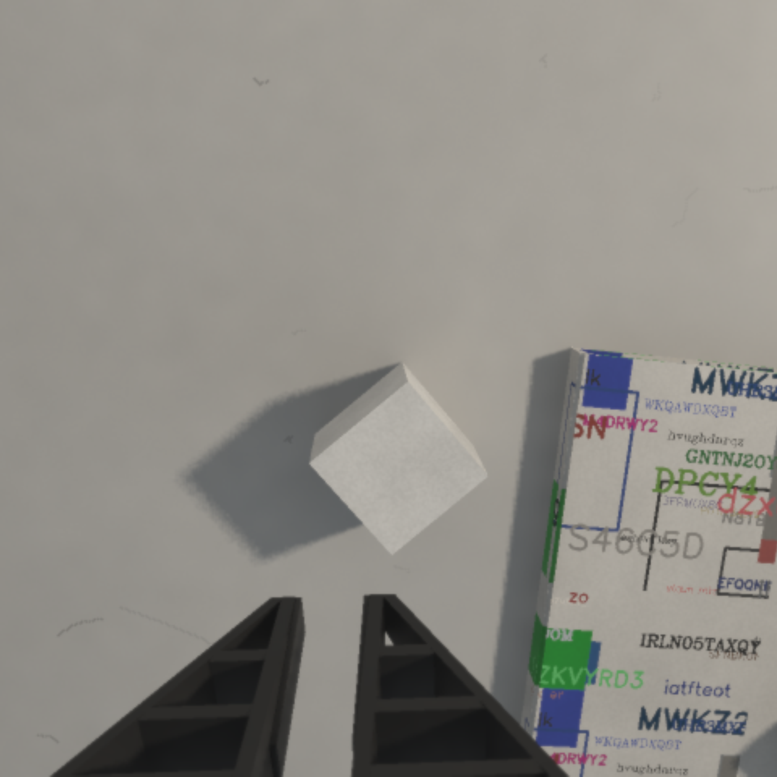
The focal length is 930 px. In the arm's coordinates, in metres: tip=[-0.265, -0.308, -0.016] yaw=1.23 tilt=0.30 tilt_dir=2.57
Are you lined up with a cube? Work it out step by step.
Cube: at (395, 458)
Going straight down, the gripper lands at: (344, 456)
Offset right in the image ≈ 0.011 m
Offset up in the image ≈ 0.000 m
Image right, in the arm's axes = (cos(yaw), sin(yaw)) = (cos(1.23), sin(1.23)) = (0.334, 0.942)
Image up, in the arm's axes = (-sin(yaw), cos(yaw)) = (-0.942, 0.334)
Move = offset right × image right + offset up × image up = 0.011 × (0.334, 0.942) + 0.000 × (-0.942, 0.334) = (0.004, 0.010) m
Goal = tip + move = (-0.265, -0.308) + (0.004, 0.010) = (-0.261, -0.298) m
Distance to move = √(0.004² + 0.010²) = 0.011 m
Lined up (within 0.02 m)? 0.011 < 0.02, so yes
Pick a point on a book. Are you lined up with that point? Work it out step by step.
Book: at (753, 568)
Going straight down, the gripper lands at: (344, 456)
Offset right in the image ≈ 0.096 m
Offset up in the image ≈ -0.036 m
Image right, in the arm's axes = (cos(yaw), sin(yaw)) = (cos(1.23), sin(1.23)) = (0.334, 0.942)
Image up, in the arm's axes = (-sin(yaw), cos(yaw)) = (-0.942, 0.334)
Move = offset right × image right + offset up × image up = 0.096 × (0.334, 0.942) + (-0.036) × (-0.942, 0.334) = (0.066, 0.078) m
Goal = tip + move = (-0.265, -0.308) + (0.066, 0.078) = (-0.199, -0.230) m
Distance to move = √(0.066² + 0.078²) = 0.102 m
Lined up (within 0.02 m)? 0.102 ≥ 0.02, so no
